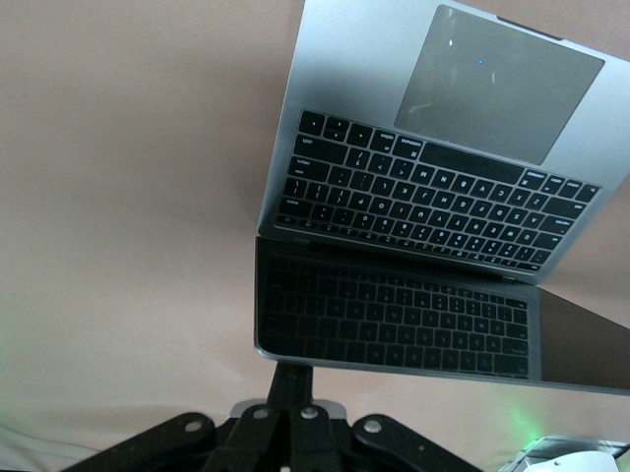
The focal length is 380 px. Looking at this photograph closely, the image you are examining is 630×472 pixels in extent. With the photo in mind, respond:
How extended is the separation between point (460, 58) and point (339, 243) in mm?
177

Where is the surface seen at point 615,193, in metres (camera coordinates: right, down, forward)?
(0.273, -0.043, 0.346)

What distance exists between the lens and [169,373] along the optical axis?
446 millimetres

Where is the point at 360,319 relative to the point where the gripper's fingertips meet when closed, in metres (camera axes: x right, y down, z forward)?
(0.039, -0.009, 0.092)

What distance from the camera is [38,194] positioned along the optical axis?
309 mm

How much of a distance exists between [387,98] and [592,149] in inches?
7.31

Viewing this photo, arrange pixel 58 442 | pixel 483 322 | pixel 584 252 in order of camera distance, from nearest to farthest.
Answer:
pixel 483 322 < pixel 584 252 < pixel 58 442

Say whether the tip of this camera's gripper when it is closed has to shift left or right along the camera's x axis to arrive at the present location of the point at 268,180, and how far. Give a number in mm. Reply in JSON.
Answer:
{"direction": "left", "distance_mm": 31}

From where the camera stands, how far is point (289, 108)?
282 mm

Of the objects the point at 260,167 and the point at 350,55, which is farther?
the point at 260,167

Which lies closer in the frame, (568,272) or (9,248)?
(9,248)

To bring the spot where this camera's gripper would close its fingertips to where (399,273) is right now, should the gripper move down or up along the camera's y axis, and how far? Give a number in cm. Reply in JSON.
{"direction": "up", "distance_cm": 3.4}

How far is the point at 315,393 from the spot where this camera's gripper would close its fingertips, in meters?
0.348

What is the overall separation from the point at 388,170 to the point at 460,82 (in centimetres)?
8.3

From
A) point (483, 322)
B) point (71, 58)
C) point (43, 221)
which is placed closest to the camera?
point (71, 58)

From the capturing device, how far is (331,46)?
0.259 m

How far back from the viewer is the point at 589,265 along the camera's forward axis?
0.395 meters

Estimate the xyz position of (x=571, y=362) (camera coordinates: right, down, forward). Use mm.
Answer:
(191, 92, 285)

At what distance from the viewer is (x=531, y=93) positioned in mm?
287

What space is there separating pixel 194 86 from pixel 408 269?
0.756ft

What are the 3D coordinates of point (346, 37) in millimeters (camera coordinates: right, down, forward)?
(20, -137, 257)

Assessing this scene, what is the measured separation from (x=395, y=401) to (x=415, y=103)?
394mm

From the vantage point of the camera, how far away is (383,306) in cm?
27.7

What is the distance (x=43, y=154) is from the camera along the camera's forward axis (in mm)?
291

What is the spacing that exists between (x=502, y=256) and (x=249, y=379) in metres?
0.319

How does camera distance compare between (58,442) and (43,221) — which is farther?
(58,442)

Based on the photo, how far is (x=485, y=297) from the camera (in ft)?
1.097
